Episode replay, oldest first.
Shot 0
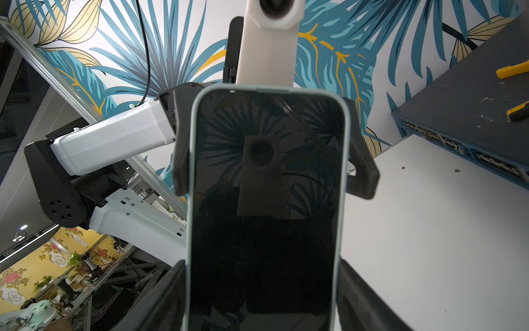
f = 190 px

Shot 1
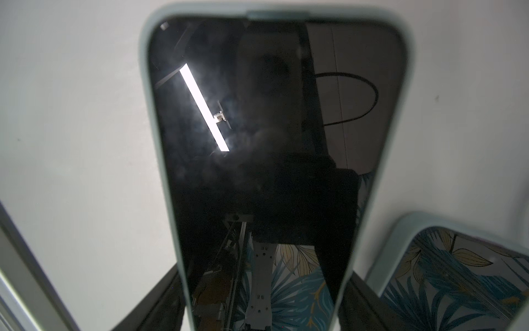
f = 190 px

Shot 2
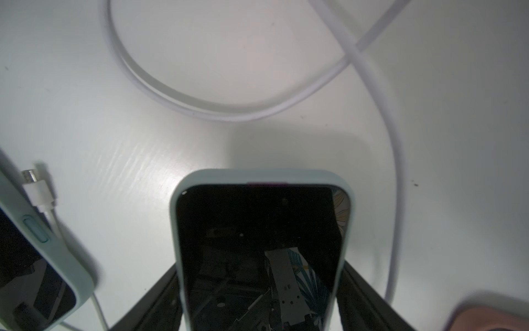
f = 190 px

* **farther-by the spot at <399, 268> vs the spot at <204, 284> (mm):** 31
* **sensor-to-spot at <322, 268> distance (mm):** 84
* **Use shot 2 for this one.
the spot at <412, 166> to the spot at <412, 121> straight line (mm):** 22
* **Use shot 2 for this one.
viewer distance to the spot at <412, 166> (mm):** 102
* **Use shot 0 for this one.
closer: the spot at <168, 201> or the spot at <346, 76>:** spot at <346, 76>
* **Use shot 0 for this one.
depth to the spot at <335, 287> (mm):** 89
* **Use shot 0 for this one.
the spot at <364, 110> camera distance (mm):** 511
